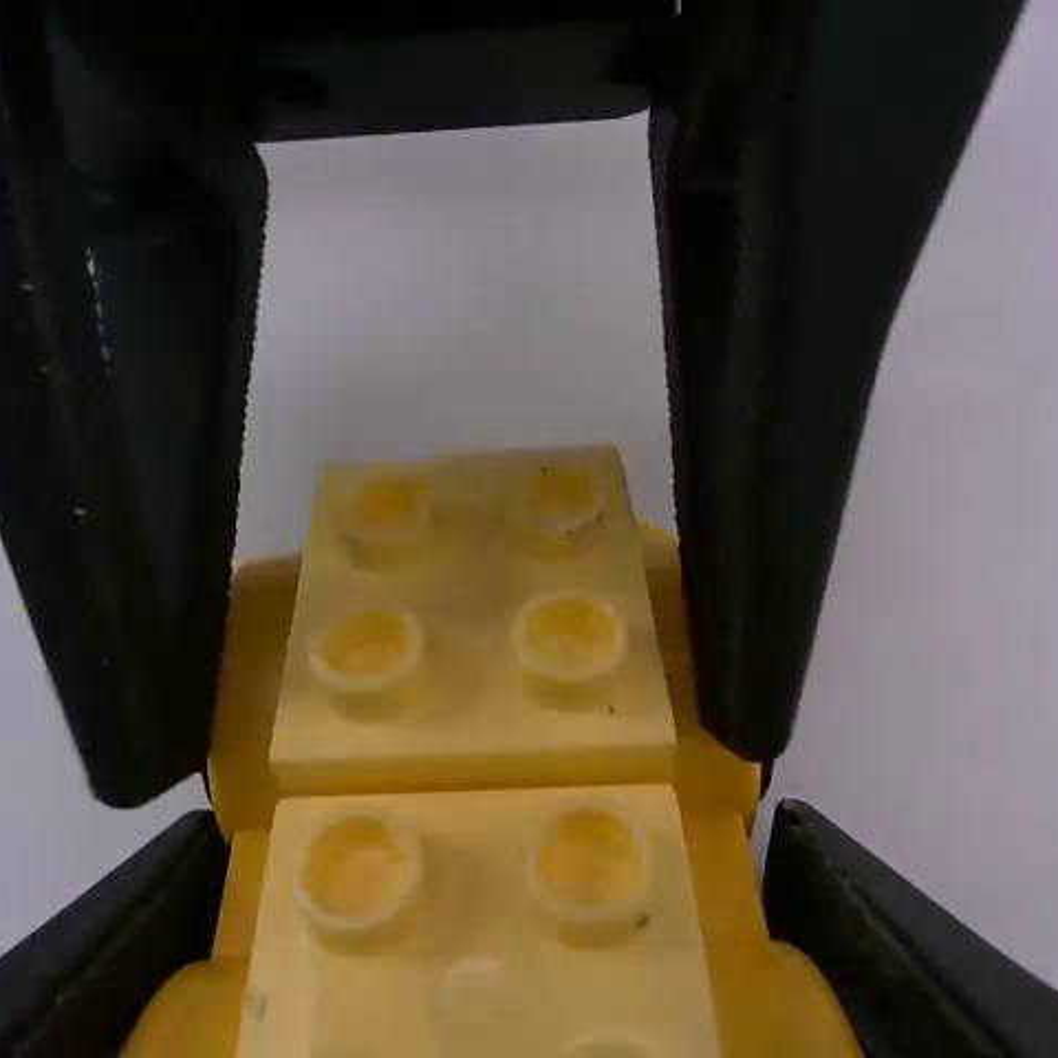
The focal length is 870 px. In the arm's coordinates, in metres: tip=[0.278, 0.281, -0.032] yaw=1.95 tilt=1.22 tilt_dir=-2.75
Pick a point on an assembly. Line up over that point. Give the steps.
Assembly: pixel (470, 640)
Spot straight below the gripper: (496, 856)
Offset right in the image: about 0.000 m
Offset up in the image: about 0.002 m
Image right, in the arm's axes = (cos(yaw), sin(yaw)) = (cos(1.95), sin(1.95)) = (-0.370, 0.929)
Image up, in the arm's axes = (-sin(yaw), cos(yaw)) = (-0.929, -0.370)
Move = offset right * image right + offset up * image up = 0.000 * (-0.370, 0.929) + 0.002 * (-0.929, -0.370) = (-0.002, -0.001) m
New position = tip + move = (0.278, 0.281) + (-0.002, -0.001) = (0.276, 0.280) m
Distance to move = sqrt((-0.002)^2 + (-0.001)^2) = 0.002 m
Already lined up (within 0.02 m)? 0.002 < 0.02, so yes
